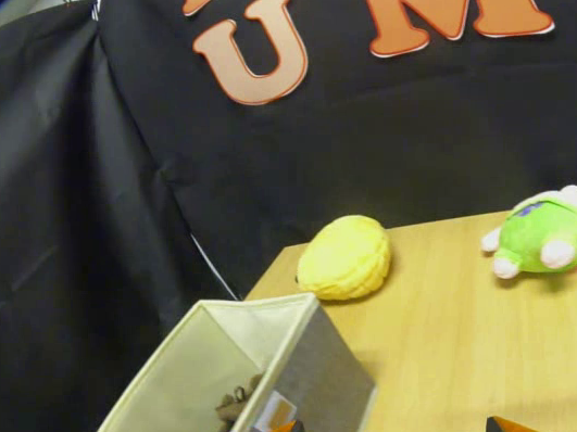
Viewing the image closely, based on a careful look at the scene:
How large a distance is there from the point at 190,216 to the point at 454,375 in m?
0.864

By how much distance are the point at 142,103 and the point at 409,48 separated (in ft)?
2.453

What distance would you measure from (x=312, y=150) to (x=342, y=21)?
1.131ft

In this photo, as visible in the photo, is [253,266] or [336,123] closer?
[336,123]

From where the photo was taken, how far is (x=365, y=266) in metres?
0.528

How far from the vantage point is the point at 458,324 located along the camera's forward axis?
400 millimetres

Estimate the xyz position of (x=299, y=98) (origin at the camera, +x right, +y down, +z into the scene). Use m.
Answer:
(0.008, -0.300, 0.758)

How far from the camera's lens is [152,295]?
0.899 meters

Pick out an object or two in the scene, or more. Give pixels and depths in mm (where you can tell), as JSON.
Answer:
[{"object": "yellow plush", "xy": [345, 257], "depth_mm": 533}, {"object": "wooden table", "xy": [514, 352], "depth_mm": 310}, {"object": "brown shoe", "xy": [235, 406]}, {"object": "open grey fabric storage box", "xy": [308, 384], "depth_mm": 275}]

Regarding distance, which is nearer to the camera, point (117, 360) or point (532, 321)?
point (532, 321)

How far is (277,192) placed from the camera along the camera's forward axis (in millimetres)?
916

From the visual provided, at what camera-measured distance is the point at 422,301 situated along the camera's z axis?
0.477m

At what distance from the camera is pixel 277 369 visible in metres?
0.253

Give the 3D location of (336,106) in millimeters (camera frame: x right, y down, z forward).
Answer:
(87, -269, 729)

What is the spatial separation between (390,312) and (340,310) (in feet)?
0.303

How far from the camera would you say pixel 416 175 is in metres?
0.721

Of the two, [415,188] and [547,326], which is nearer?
[547,326]

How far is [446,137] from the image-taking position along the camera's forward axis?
65.0 centimetres
